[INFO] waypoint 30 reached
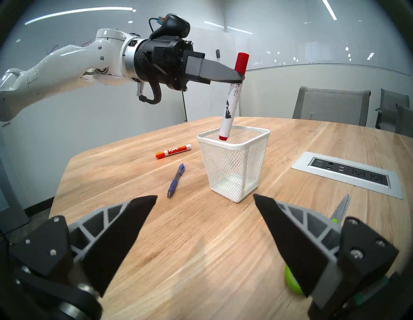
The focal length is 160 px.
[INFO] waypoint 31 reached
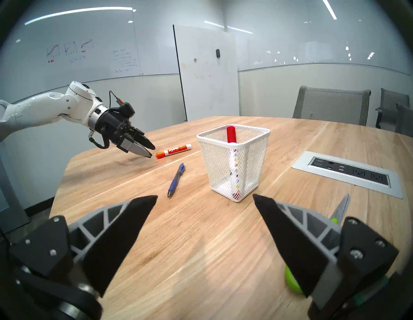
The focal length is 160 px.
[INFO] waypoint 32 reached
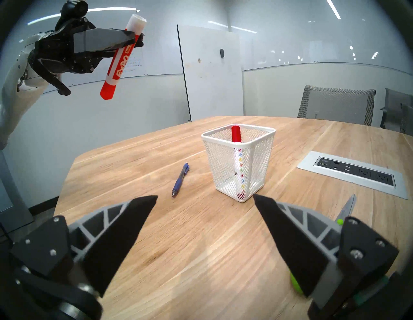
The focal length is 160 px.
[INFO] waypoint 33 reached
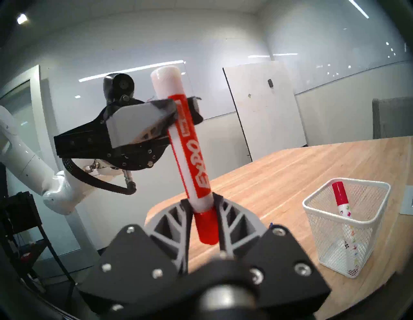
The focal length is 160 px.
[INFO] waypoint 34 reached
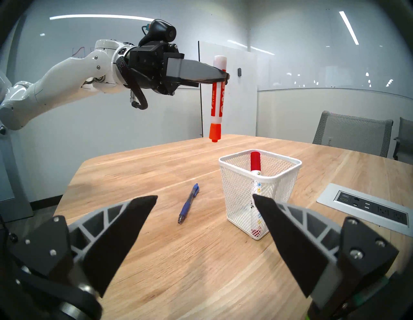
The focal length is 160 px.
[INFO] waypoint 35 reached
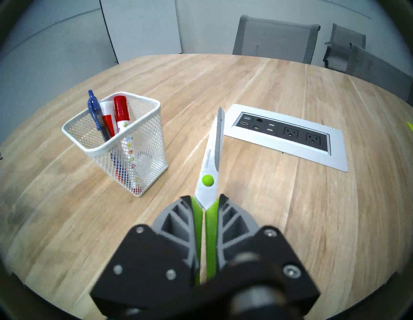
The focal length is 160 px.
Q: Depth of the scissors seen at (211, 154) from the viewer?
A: 5.4 in.
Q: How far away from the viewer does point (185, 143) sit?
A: 11.5 in.
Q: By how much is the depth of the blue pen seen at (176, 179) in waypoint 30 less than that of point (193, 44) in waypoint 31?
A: 64.2 in.
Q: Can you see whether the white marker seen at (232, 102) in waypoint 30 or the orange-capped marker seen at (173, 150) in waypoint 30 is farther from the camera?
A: The orange-capped marker.
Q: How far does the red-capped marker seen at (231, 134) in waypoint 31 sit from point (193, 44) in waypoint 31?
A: 87.7 in.
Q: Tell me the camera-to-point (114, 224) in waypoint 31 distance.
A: 2.8 in.
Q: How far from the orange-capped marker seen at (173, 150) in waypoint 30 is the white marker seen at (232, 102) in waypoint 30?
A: 12.1 in.
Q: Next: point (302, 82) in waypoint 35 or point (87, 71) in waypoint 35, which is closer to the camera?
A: Point (302, 82) in waypoint 35.
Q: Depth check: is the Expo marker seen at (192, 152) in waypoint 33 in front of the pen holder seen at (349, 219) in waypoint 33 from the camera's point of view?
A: Yep.
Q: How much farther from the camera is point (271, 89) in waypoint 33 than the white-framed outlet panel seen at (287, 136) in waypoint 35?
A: 78.3 in.
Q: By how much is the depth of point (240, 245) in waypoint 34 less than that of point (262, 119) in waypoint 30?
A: 26.3 in.
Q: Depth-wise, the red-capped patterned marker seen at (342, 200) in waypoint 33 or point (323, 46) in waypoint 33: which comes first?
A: The red-capped patterned marker seen at (342, 200) in waypoint 33.
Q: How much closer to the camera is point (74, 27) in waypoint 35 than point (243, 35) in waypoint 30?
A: 47.7 in.
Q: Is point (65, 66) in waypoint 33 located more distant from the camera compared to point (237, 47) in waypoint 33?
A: Nope.
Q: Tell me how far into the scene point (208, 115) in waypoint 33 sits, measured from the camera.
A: 86.4 in.
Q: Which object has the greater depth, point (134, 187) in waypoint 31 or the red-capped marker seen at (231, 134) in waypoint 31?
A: Point (134, 187) in waypoint 31.
